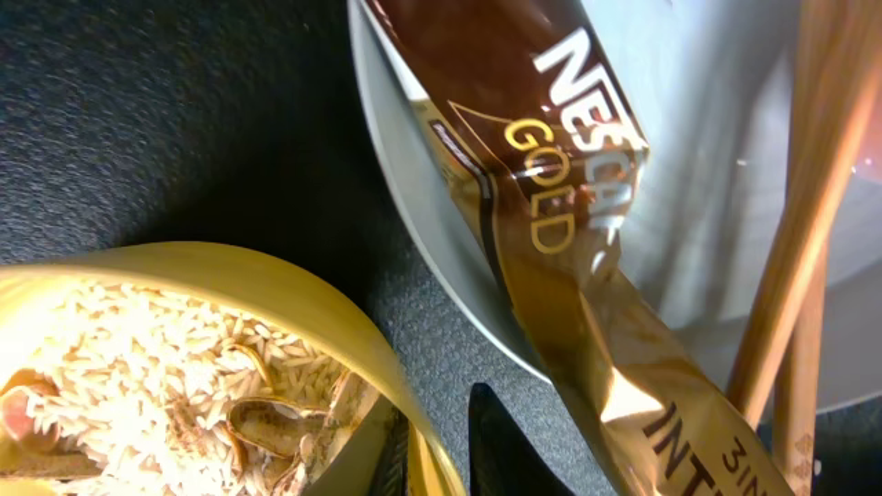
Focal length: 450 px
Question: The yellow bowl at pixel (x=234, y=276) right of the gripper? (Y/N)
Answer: N

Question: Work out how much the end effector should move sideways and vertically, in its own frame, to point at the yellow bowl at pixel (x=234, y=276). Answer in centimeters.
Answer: left 4.1 cm and up 2.8 cm

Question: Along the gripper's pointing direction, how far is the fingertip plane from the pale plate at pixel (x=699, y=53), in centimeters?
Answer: approx. 3.8 cm

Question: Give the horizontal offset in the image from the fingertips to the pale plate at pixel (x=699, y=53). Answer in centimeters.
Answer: right 5.9 cm

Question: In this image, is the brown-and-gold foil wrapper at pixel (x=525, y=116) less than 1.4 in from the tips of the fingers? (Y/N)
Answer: N

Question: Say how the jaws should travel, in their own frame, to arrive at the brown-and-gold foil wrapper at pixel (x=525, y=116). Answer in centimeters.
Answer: right 1.5 cm, up 5.9 cm and forward 0.9 cm

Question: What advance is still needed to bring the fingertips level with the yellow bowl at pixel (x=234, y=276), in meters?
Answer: approx. 0.007 m

